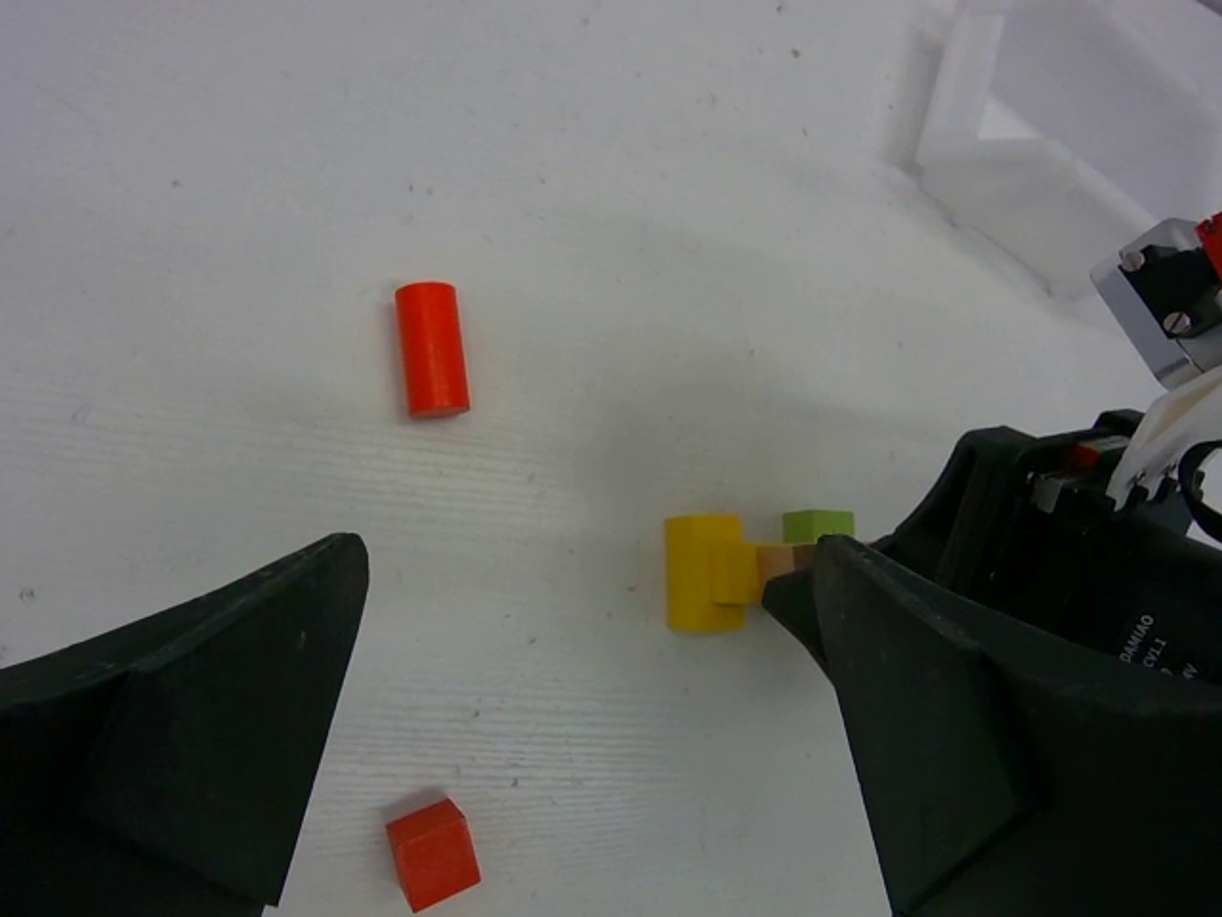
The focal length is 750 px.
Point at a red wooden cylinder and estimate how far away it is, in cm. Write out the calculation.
Location: (432, 348)
Opposite edges: (423, 283), (439, 418)
Size in pixels = √((439 - 423)² + (418 - 283)²) = 136 px
Actual size ≈ 5.2 cm
Depth = focal length · actual size / size in pixels = 750 · 5.2 / 136 = 28.7 cm
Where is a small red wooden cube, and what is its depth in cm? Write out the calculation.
Location: (432, 853)
Opposite edges: (395, 870), (470, 838)
Size in pixels = √((470 - 395)² + (870 - 838)²) = 82 px
Actual size ≈ 2.7 cm
Depth = focal length · actual size / size in pixels = 750 · 2.7 / 82 = 24.7 cm
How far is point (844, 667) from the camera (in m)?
0.13
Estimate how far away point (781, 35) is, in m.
0.41
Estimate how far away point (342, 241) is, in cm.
29.7
